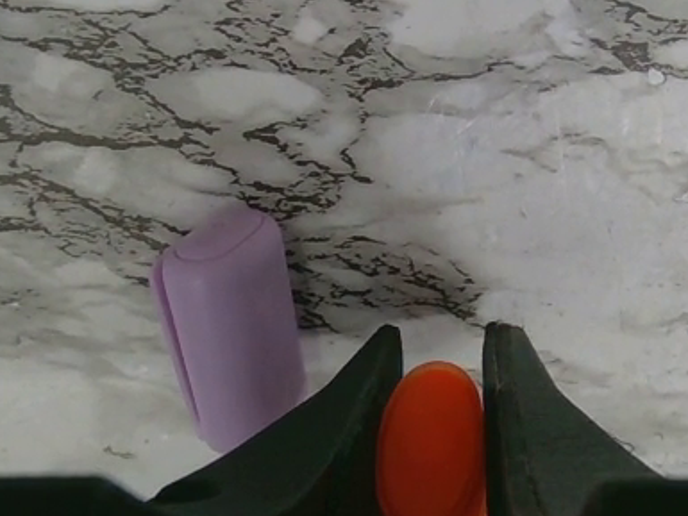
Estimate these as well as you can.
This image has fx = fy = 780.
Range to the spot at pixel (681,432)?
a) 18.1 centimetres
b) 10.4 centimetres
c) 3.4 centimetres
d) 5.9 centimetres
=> a
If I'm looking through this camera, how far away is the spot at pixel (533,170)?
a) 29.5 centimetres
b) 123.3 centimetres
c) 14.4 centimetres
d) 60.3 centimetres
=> c
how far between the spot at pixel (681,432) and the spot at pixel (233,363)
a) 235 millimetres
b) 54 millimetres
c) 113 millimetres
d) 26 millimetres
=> c
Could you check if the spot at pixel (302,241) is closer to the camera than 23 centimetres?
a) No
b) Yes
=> b
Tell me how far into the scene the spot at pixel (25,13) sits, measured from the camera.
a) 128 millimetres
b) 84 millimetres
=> a
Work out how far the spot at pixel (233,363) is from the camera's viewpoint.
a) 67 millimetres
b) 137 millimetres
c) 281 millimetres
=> b
